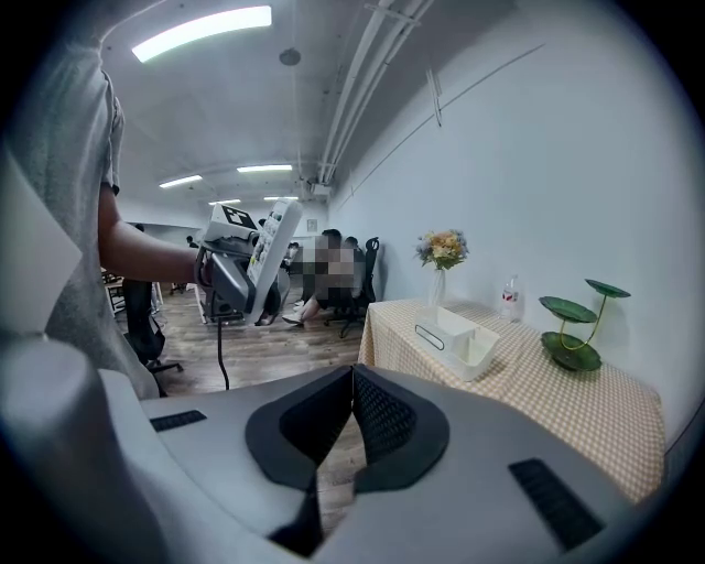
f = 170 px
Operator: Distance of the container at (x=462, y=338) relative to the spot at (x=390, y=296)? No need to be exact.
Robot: 1604 mm
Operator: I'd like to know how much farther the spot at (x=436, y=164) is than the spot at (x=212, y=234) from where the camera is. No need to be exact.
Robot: 855 mm
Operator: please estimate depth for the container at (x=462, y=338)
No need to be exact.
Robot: 384 mm
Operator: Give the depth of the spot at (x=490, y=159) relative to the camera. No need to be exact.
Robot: 624 mm
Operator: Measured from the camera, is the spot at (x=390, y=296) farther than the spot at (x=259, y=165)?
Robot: no
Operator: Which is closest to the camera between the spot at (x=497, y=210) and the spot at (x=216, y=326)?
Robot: the spot at (x=497, y=210)
